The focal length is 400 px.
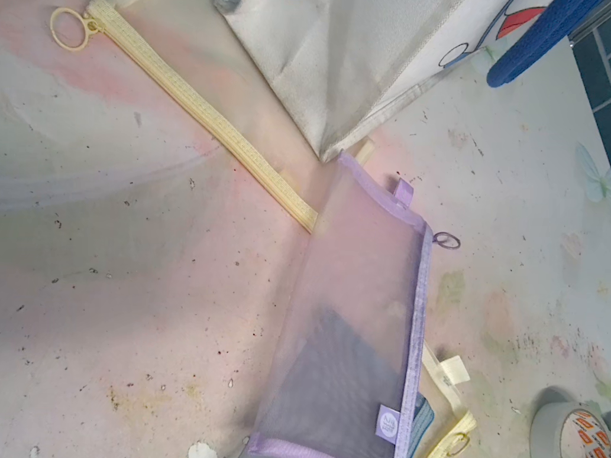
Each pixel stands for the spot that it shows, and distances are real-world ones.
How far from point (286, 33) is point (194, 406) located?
0.267 metres

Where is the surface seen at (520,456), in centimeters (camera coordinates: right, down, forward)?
(19.7, 19.7, 35.4)

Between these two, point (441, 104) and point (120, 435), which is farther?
point (441, 104)

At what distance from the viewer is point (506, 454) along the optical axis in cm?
34.7

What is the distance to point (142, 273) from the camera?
253 mm

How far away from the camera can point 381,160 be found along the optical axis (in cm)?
39.0

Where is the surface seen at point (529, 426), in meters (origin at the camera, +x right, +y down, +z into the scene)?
(0.214, 0.178, 0.372)

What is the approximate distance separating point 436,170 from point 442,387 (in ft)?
0.672

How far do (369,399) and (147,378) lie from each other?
16.5 cm

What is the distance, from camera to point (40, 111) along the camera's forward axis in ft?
0.848

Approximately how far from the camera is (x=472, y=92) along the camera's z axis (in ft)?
1.640

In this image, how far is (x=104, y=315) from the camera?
235 mm

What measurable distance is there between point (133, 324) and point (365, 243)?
0.640ft

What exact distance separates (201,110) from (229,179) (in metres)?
0.052

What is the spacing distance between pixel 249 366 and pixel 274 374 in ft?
0.062

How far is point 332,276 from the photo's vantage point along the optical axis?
0.320 metres

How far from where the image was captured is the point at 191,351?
25.1 centimetres

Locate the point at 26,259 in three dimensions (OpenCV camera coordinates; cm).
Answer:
(-16.3, 1.7, 22.6)

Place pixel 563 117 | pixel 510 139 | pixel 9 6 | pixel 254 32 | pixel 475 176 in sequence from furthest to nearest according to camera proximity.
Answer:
pixel 563 117 > pixel 510 139 > pixel 475 176 > pixel 254 32 > pixel 9 6

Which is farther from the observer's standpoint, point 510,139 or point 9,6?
point 510,139

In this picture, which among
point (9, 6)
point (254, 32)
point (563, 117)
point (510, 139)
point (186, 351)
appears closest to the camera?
point (186, 351)

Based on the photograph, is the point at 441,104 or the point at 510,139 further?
the point at 510,139

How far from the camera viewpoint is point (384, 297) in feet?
1.109
